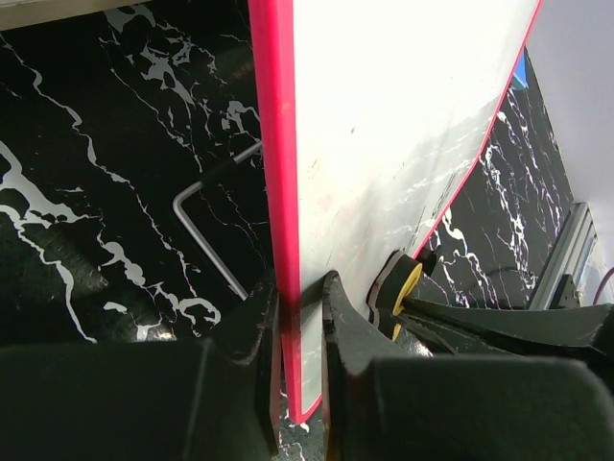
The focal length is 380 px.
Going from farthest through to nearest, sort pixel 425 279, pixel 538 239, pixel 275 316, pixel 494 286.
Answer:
pixel 538 239 > pixel 494 286 > pixel 425 279 > pixel 275 316

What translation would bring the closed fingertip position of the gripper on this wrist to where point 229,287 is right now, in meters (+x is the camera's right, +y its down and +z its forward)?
(-0.048, 0.014, 0.086)

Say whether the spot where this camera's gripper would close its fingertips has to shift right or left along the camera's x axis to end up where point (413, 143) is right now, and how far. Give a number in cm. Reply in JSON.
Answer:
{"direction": "right", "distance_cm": 5.2}

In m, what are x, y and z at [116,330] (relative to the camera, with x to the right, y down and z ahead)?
(-0.099, 0.050, 0.192)

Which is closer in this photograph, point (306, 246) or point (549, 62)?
point (306, 246)

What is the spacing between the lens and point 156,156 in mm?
214

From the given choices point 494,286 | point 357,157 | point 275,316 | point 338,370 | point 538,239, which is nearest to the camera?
point 338,370

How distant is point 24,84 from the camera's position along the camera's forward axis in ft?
0.581

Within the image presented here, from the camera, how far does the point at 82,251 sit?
0.609 feet

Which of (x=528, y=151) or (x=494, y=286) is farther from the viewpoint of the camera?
(x=528, y=151)

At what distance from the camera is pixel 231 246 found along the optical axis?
23.9cm

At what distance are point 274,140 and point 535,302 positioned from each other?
56.7 centimetres

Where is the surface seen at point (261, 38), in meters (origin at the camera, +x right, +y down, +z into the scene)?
(-0.010, -0.040, 0.076)

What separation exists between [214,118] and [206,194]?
5.0 cm

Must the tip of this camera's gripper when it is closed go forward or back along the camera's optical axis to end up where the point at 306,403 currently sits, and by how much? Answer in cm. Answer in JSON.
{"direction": "forward", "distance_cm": 4.4}

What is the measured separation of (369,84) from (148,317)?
164mm

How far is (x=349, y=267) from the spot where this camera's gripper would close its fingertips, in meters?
0.030

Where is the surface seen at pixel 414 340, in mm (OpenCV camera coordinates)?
(98, 98, 344)

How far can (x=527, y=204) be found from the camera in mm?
548

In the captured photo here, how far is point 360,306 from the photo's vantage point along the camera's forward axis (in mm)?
217

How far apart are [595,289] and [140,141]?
0.838 m

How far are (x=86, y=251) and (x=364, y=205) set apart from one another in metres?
0.140

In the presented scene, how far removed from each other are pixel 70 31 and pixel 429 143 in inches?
7.74

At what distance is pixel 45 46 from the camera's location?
0.184m

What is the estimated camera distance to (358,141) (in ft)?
0.428

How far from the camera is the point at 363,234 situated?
170 millimetres

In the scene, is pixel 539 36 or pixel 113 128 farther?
pixel 539 36
